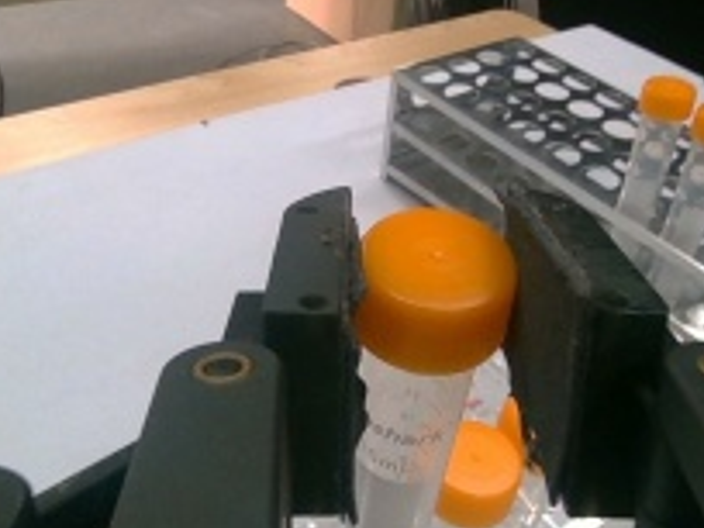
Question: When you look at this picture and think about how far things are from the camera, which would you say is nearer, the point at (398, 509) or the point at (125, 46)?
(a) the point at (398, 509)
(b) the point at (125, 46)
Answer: a

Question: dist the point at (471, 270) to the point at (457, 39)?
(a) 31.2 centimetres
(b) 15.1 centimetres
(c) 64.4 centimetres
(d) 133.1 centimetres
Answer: c

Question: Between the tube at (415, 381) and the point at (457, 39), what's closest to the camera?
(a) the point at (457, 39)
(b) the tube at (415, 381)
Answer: b

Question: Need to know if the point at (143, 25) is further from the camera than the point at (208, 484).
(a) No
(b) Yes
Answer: b

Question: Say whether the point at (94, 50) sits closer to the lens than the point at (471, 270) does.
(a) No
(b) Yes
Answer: a

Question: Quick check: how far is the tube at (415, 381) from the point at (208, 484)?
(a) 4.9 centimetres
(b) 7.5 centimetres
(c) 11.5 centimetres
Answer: a

